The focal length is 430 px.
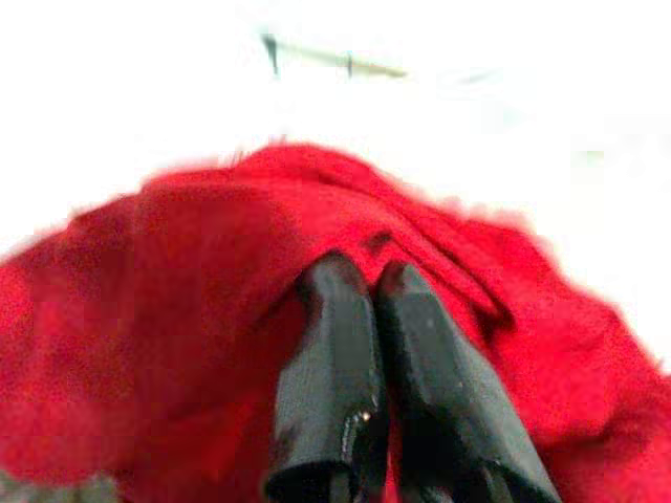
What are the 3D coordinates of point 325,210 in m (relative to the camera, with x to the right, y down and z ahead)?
(-0.002, -0.009, 0.101)

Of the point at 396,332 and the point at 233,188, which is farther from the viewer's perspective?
the point at 233,188

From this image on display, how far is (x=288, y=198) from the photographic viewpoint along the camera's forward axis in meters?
0.106

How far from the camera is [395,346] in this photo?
68 millimetres

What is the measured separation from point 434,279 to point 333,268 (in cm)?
3.7

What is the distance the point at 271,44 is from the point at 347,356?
253 millimetres

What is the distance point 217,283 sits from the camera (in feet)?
0.336

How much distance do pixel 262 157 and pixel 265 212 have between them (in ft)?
0.141

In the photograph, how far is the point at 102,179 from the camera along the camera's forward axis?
0.735 ft

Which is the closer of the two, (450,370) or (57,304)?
(450,370)

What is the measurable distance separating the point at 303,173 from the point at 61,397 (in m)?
0.112

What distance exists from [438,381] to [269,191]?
2.65 inches

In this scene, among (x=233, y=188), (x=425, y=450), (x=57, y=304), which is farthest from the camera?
(x=57, y=304)

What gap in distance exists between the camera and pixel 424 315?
6.9 cm

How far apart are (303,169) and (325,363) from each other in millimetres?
80

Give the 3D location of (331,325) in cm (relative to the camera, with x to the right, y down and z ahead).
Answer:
(0.0, 1.2, 6.7)

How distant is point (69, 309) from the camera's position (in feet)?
0.484

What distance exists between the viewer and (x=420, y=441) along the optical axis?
2.38 inches

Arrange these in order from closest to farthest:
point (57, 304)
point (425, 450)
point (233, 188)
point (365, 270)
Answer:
point (425, 450)
point (365, 270)
point (233, 188)
point (57, 304)

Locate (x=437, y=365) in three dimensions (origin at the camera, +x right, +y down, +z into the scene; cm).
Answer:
(1.5, 1.8, 6.3)

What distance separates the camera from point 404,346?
0.067 meters

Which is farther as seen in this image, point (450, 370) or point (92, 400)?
point (92, 400)

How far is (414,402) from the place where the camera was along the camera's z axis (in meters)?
0.061
